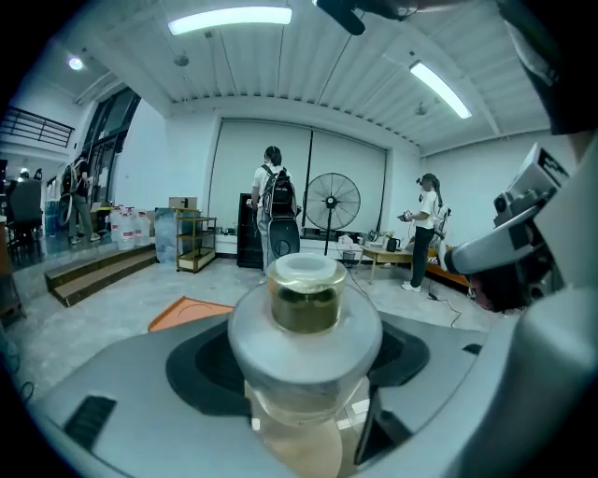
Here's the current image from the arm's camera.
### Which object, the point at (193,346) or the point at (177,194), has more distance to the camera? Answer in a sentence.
Between the point at (177,194) and the point at (193,346), the one that lies farther from the camera is the point at (177,194).

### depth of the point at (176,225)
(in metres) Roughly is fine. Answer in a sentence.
The point at (176,225) lies at roughly 1.6 m from the camera.

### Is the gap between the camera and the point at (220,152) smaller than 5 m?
Yes

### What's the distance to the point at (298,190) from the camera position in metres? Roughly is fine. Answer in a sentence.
The picture puts the point at (298,190) at a depth of 2.5 m.

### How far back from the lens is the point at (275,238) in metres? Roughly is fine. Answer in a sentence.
From the viewpoint of this photo, the point at (275,238) is 1.3 m away.

